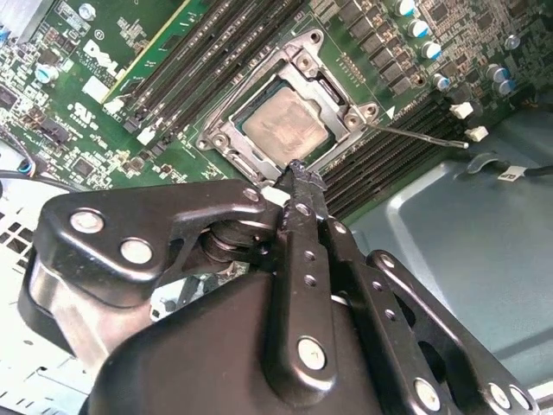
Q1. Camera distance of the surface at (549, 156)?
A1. That's 18.1 centimetres.

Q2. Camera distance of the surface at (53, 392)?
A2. That's 23.8 centimetres.

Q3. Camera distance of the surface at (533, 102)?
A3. That's 20.8 centimetres.

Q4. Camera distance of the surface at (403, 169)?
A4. That's 23.5 centimetres.

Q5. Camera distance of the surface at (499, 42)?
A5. That's 19.3 centimetres.

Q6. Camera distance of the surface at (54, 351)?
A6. That's 21.2 centimetres.

